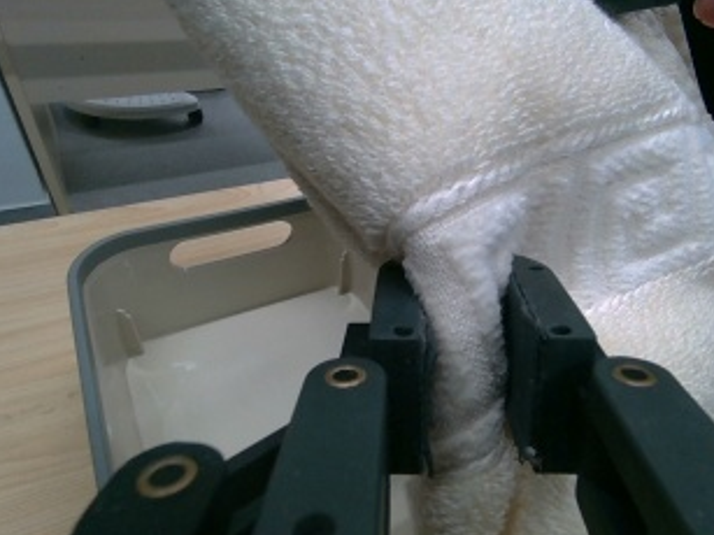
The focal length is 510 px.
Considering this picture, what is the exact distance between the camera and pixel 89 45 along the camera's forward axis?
1.236 meters

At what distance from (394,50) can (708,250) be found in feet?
0.291

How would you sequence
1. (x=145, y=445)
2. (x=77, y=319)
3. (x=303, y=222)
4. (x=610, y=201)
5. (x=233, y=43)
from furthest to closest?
(x=303, y=222)
(x=145, y=445)
(x=77, y=319)
(x=610, y=201)
(x=233, y=43)

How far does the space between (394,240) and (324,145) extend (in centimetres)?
2.0

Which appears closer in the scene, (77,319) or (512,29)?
(512,29)

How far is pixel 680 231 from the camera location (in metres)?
0.112

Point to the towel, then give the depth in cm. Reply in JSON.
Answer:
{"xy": [470, 373], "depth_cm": 8.6}

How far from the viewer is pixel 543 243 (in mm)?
103

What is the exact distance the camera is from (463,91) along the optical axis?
92 millimetres

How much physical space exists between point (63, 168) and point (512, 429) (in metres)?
1.805

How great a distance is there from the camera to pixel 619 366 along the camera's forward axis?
0.069 meters

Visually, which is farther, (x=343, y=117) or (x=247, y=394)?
(x=247, y=394)

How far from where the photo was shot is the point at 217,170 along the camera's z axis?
166.2 centimetres

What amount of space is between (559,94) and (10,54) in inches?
55.44

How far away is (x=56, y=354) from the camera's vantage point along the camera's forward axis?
36.0 centimetres

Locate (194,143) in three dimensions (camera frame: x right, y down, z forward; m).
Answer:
(-0.549, -0.426, 1.791)

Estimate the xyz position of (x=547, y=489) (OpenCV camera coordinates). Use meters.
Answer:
(0.035, 0.041, 0.090)

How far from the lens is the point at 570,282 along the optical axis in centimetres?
10.8

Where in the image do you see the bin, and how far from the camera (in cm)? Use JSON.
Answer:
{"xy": [91, 338], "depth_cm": 27.5}
